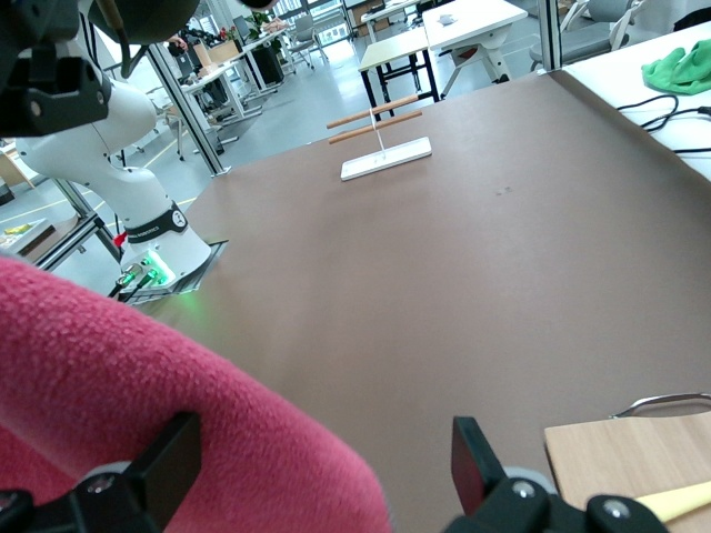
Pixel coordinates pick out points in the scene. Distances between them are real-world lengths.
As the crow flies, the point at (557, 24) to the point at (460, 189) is 646 millimeters.
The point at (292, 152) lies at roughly 1402 millimeters from the camera.
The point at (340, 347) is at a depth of 603 millimeters.
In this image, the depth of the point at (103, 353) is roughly 134 millimeters.
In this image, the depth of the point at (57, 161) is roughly 723 millimeters.
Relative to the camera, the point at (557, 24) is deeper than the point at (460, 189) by 277 millimeters.
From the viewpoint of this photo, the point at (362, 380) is 541 millimeters away.
